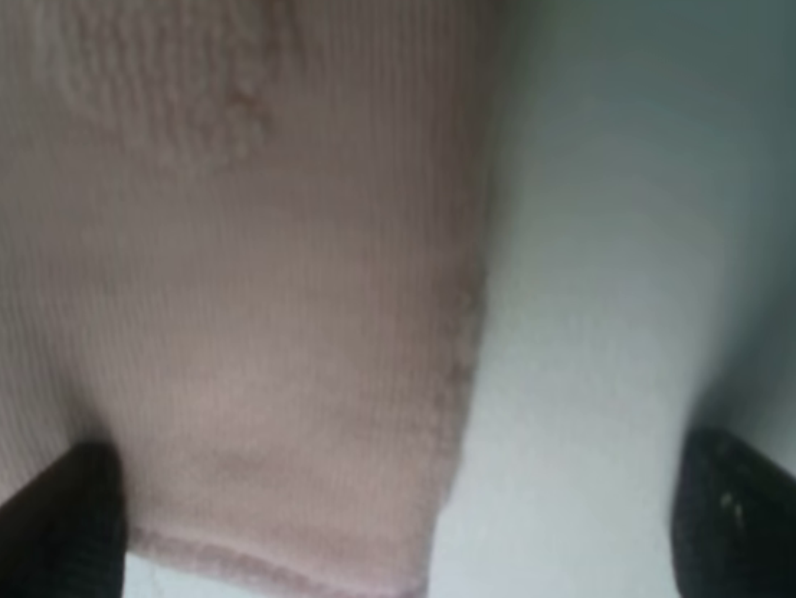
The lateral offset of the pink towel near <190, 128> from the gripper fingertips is 2.3 centimetres left.
